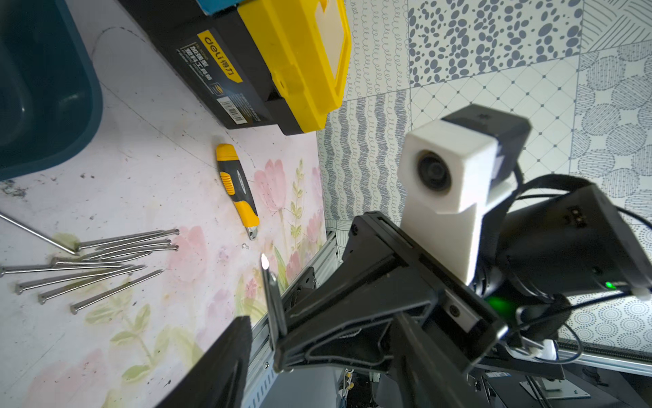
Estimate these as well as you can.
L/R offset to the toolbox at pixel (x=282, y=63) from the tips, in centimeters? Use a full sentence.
I need to move sideways to line up with the toolbox at pixel (x=282, y=63), and the move is 3.7cm left.
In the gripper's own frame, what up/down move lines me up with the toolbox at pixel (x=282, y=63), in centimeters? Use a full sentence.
The gripper's vertical error to the toolbox at pixel (x=282, y=63), expressed in its own frame, is 9.7cm up.
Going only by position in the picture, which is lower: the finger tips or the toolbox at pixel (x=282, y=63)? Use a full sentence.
In the picture, the finger tips appear lower than the toolbox at pixel (x=282, y=63).
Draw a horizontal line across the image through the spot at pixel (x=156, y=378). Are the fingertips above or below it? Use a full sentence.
The fingertips appear above the spot at pixel (x=156, y=378) in the image.
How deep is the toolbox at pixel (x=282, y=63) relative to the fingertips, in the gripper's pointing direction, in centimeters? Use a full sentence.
Along the gripper's pointing direction, the toolbox at pixel (x=282, y=63) lies ahead of the fingertips by 19.0cm.
